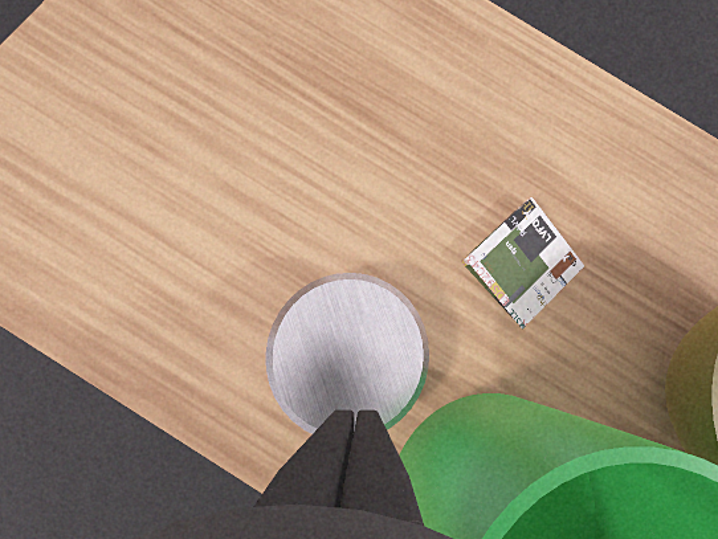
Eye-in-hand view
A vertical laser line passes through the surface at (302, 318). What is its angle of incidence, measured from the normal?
Approx. 0 deg.

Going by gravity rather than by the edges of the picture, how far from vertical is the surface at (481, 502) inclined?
Approx. 0 deg.

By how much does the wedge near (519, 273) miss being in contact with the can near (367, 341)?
Approx. 46 mm.

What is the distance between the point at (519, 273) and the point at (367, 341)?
Approx. 109 mm.

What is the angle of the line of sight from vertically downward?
Approx. 8 deg.

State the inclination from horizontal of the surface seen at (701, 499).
Approx. 90 deg.

